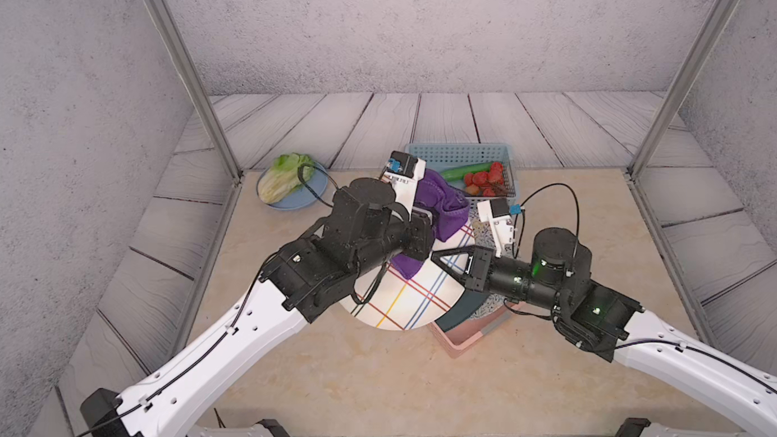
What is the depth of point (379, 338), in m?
0.915
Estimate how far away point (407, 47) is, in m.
0.987
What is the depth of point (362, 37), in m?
0.971
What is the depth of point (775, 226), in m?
0.803
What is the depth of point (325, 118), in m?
1.141
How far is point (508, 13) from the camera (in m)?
0.931
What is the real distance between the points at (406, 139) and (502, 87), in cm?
29.5
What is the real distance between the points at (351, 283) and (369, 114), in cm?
72.4
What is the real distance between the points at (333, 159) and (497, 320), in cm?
67.2
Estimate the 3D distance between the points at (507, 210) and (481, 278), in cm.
11.5
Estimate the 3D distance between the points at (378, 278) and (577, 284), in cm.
26.5
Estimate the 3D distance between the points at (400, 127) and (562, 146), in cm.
46.7
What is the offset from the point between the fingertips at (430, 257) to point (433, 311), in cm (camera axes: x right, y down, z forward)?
0.5, 8.1, -1.6
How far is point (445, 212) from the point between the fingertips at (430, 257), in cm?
8.5
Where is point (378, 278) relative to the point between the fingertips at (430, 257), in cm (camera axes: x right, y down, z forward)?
-7.6, 2.1, -6.6
